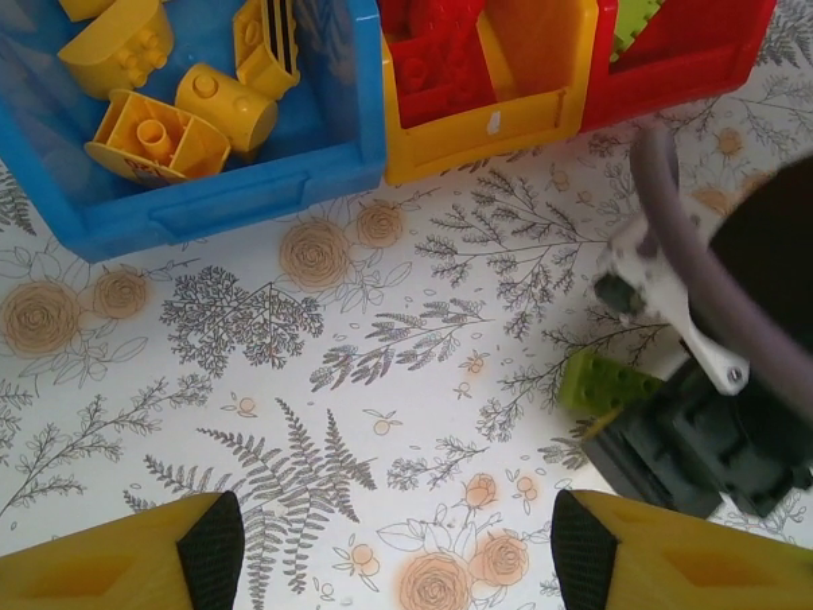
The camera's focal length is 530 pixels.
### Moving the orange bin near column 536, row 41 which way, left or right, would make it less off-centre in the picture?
Left.

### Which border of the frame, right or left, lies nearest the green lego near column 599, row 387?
Right.

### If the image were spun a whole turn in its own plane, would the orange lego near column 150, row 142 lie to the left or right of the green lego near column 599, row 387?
Left.

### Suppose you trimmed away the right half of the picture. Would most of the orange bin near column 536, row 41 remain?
No.

